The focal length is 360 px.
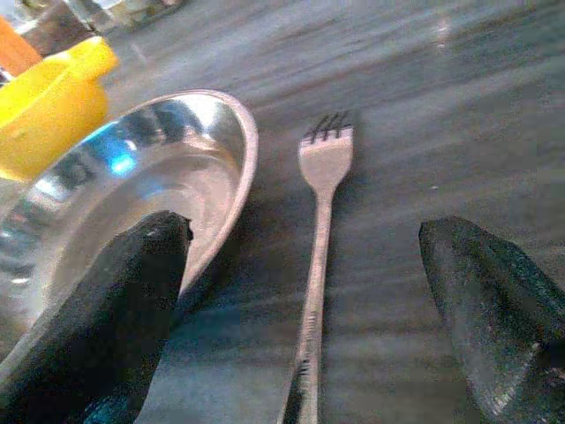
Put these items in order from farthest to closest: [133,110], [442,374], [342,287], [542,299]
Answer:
[133,110]
[342,287]
[442,374]
[542,299]

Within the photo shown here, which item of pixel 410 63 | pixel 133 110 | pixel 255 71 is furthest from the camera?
pixel 255 71

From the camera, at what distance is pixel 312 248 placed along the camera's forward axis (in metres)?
0.13

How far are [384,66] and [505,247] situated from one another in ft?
0.44

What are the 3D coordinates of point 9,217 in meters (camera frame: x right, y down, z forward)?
(-0.151, 0.006, 0.194)

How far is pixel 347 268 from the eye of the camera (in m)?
0.12

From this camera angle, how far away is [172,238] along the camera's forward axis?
0.278ft

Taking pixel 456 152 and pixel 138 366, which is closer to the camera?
pixel 138 366

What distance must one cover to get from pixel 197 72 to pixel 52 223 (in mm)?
156

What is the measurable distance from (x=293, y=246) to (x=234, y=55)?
0.20 m

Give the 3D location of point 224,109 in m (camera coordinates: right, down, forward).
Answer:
(-0.026, -0.044, 0.159)

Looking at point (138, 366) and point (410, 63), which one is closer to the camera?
point (138, 366)

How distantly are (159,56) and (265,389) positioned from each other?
347mm

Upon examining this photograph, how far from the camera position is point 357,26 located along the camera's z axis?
220 mm

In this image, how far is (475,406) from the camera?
0.253 feet

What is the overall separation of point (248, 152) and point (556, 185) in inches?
3.92

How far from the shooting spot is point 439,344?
90 mm

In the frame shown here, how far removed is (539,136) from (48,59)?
31.8cm

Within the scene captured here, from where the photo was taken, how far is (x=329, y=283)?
0.380 ft

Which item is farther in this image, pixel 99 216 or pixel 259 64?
pixel 259 64

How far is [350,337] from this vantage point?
0.10m

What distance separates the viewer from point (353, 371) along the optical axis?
0.10m

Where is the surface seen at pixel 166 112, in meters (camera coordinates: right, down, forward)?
(-0.064, -0.052, 0.195)
